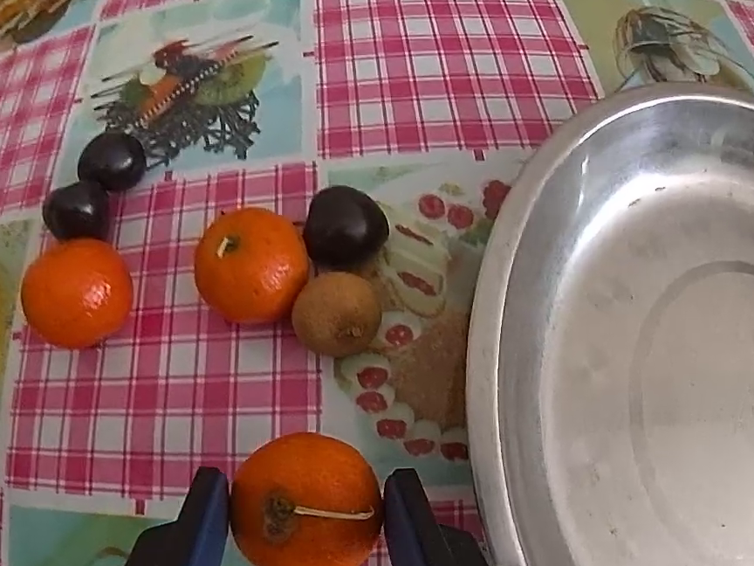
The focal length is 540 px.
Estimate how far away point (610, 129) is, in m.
0.148
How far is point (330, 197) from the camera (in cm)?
17.1
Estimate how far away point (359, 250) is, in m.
0.171
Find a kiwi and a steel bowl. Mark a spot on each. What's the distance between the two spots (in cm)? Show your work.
Kiwi: pixel (335, 314), depth ≈ 15.5 cm
Steel bowl: pixel (714, 397), depth ≈ 14.4 cm
Gap in the image plane ≈ 13.6 cm
Depth gap = 15.5 - 14.4 = 1.1 cm
Total distance = √(gap in the image plane² + depth gap²) = √(13.6² + 1.1²) = 13.6 cm
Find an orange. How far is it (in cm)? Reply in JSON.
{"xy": [306, 500], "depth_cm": 11.2}
